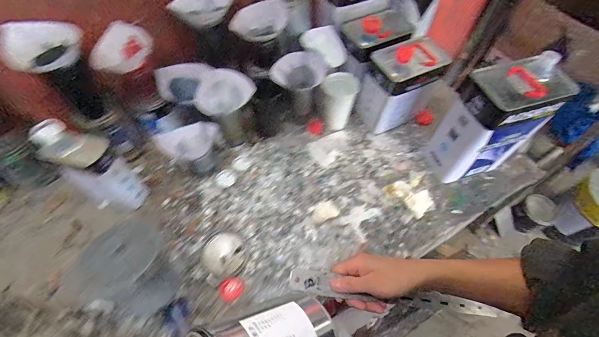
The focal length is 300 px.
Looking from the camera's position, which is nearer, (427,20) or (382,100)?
(382,100)

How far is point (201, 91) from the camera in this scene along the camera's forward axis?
69.0 cm

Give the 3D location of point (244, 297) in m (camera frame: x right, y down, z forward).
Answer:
(-0.108, 0.253, 0.594)

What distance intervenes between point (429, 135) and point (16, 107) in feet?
3.226

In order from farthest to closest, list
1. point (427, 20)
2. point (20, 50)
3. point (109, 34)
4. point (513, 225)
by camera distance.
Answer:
point (513, 225)
point (427, 20)
point (109, 34)
point (20, 50)

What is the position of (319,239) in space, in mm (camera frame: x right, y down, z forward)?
(42, 152, 643)

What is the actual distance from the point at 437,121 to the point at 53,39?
2.937 feet

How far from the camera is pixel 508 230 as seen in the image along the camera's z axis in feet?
4.882

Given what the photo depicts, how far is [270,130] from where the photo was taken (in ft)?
2.693

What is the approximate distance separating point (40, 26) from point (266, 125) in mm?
483

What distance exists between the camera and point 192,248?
2.155 ft

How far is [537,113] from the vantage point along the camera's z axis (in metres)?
0.565

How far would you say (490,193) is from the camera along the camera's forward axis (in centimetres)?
74.1

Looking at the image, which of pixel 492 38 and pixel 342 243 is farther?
pixel 492 38

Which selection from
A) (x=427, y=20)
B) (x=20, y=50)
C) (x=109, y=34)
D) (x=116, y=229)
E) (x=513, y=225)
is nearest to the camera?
(x=20, y=50)

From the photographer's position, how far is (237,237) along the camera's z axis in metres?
0.633

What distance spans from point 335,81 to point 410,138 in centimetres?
27.7

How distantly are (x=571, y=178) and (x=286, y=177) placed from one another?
1.480 metres

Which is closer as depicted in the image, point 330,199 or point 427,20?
point 330,199

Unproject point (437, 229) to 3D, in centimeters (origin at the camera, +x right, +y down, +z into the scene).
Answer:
(31.0, 13.8, 68.1)

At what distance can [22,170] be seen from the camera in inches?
26.76

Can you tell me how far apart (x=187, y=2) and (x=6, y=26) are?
31.8 cm

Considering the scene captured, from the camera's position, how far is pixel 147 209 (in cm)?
68.1
